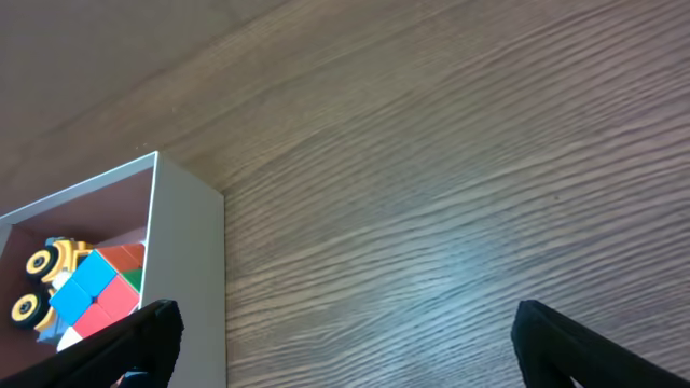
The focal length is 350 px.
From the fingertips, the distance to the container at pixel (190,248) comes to 23.4 cm.
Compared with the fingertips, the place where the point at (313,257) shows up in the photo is higher.
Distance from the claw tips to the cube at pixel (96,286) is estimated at 22.0 cm.
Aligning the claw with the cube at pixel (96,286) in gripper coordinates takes 16.7 cm to the left and 8.5 cm down.
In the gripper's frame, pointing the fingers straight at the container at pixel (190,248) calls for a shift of 12.8 cm to the left and 9.2 cm down.
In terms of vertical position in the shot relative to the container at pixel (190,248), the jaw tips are further down.
